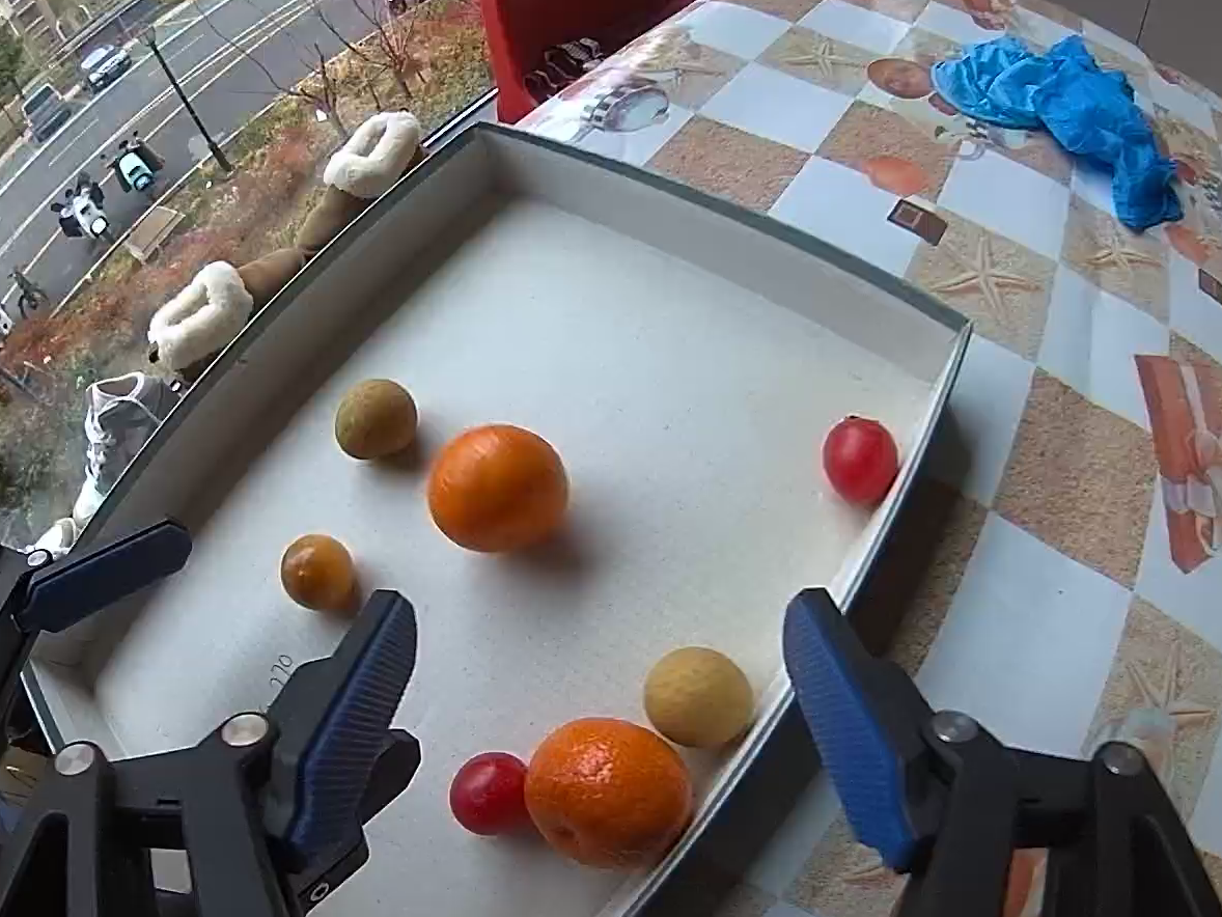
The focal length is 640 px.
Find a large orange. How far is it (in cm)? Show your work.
Location: (498, 489)
Edges: (425, 489), (568, 489)
Size in the image = 568 - 425 = 143 px
Real size ≈ 3.8 cm
Depth = focal length * real size / size in the image = 640 * 3.8 / 143 = 17.0 cm
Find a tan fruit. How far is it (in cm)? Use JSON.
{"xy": [697, 697], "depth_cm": 13.8}
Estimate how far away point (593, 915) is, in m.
0.132
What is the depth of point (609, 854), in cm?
11.5
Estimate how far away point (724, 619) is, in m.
0.168
